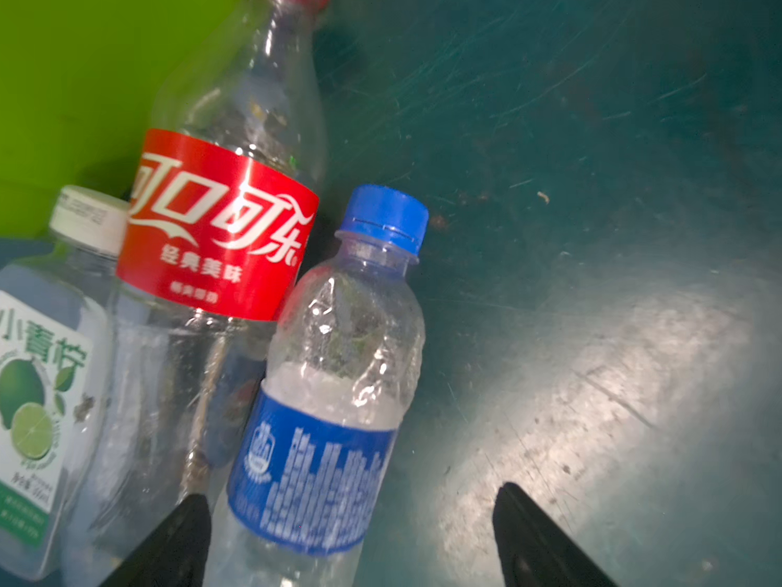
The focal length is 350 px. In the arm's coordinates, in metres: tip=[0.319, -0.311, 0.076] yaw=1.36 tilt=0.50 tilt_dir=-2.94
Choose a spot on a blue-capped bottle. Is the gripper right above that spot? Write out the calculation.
Blue-capped bottle: pixel (294, 509)
Going straight down, the gripper lands at: (352, 475)
Offset right in the picture ≈ -0.017 m
Offset up in the picture ≈ -0.010 m
Picture right, in the arm's axes = (cos(yaw), sin(yaw)) = (cos(1.36), sin(1.36)) = (0.209, 0.978)
Picture up, in the arm's axes = (-sin(yaw), cos(yaw)) = (-0.978, 0.209)
Move = offset right × picture right + offset up × picture up = -0.017 × (0.209, 0.978) + (-0.010) × (-0.978, 0.209) = (0.006, -0.019) m
Target = tip + move = (0.319, -0.311) + (0.006, -0.019) = (0.325, -0.330) m
Length of the move = √(0.006² + (-0.019)²) = 0.01992 m
Lined up (within 0.02 m)? 0.01992 < 0.02, so yes
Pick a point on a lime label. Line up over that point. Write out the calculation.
Lime label: pixel (36, 355)
Going straight down, the gripper lands at: (352, 475)
Offset right in the picture ≈ -0.129 m
Offset up in the picture ≈ 0.030 m
Picture right, in the arm's axes = (cos(yaw), sin(yaw)) = (cos(1.36), sin(1.36)) = (0.209, 0.978)
Picture up, in the arm's axes = (-sin(yaw), cos(yaw)) = (-0.978, 0.209)
Move = offset right × picture right + offset up × picture up = -0.129 × (0.209, 0.978) + 0.030 × (-0.978, 0.209) = (-0.056, -0.120) m
Target = tip + move = (0.319, -0.311) + (-0.056, -0.120) = (0.263, -0.431) m
Length of the move = √((-0.056)² + (-0.120)²) = 0.132 m
Lined up already (within 0.02 m)? 0.132 ≥ 0.02, so no
